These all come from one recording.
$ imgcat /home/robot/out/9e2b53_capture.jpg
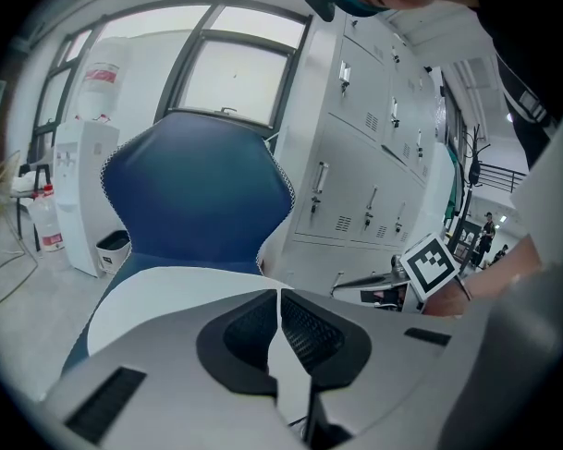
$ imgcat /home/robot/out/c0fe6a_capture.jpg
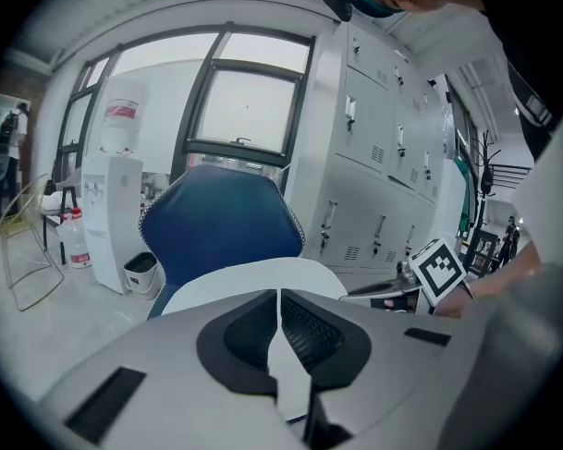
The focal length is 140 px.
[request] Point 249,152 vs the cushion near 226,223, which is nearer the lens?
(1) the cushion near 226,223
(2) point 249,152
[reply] 1
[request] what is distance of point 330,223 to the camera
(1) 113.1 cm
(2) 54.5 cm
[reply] 2
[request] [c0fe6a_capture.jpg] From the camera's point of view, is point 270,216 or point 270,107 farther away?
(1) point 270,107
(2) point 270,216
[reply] 1
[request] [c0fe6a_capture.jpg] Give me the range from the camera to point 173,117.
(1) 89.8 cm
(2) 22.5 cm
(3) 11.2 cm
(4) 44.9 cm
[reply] 1
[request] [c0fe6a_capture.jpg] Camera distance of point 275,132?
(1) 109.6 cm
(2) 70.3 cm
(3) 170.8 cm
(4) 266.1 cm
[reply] 1
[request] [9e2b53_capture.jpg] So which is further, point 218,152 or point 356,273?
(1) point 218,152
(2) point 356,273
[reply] 2
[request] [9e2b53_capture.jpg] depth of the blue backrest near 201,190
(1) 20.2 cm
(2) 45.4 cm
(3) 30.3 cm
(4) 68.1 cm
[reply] 3
